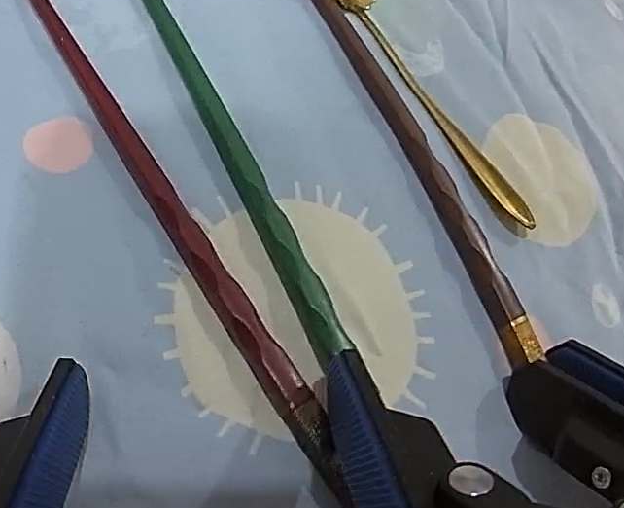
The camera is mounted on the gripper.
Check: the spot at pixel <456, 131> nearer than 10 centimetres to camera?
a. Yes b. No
b
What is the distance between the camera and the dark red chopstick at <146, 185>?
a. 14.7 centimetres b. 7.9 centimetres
a
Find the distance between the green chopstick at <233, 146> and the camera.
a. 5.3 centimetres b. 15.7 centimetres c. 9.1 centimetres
b
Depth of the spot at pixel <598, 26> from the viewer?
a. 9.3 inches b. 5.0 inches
a
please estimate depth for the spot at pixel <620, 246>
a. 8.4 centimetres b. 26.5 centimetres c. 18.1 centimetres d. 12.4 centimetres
c
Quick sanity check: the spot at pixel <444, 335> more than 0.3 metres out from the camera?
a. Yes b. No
b
